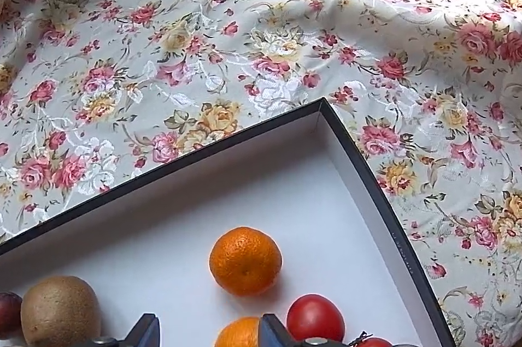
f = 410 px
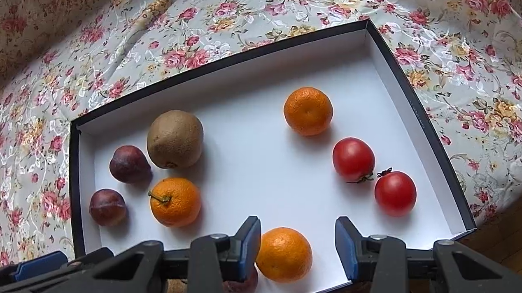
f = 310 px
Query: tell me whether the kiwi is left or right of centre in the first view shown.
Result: left
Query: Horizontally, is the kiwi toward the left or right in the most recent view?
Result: left
